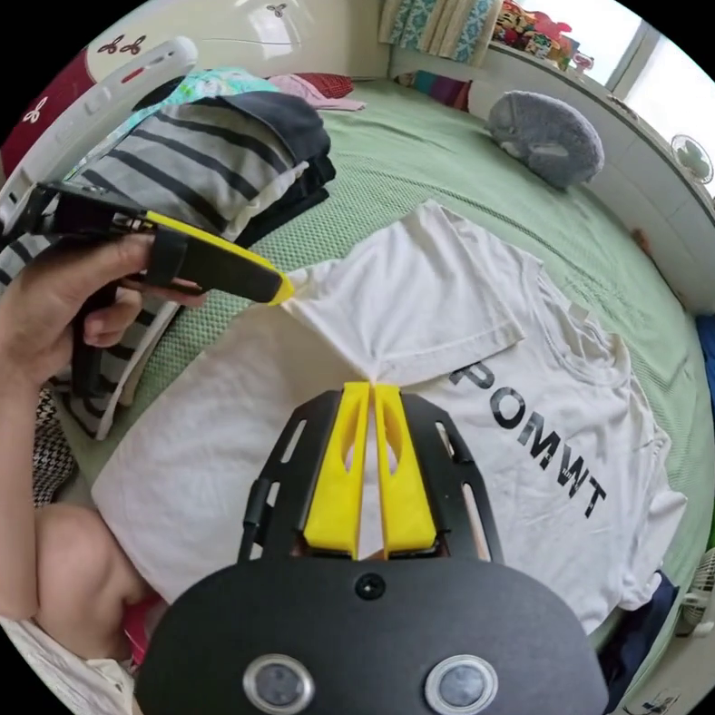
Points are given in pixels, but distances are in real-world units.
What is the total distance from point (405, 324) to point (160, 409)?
23.4 cm

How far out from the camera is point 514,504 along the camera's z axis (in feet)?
0.533

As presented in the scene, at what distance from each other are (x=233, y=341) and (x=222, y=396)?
0.158ft

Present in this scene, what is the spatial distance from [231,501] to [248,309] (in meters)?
0.163

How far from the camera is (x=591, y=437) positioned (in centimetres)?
18.9

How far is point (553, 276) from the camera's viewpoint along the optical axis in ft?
0.976

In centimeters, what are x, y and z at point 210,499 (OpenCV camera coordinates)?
(-12.0, 10.6, 16.1)

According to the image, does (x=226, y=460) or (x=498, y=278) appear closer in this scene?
(x=226, y=460)

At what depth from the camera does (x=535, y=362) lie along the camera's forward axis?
22.4 cm

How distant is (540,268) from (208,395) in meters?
0.416

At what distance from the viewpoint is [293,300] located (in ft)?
0.693

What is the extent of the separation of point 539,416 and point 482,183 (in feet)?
1.476

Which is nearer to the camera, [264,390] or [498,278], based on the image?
[264,390]

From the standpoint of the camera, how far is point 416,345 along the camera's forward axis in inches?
8.60

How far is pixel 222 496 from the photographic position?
163 millimetres

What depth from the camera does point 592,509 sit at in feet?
0.501

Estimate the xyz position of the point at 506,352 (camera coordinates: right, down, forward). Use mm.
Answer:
(148, -9, 226)

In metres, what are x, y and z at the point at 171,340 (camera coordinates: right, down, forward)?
(-0.183, -0.022, 0.217)

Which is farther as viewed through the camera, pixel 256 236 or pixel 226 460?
pixel 256 236

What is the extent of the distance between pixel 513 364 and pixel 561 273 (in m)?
0.233

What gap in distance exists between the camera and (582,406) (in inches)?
8.08

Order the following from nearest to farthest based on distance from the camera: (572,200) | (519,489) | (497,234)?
(519,489), (497,234), (572,200)

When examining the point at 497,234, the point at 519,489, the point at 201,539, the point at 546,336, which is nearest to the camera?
the point at 201,539
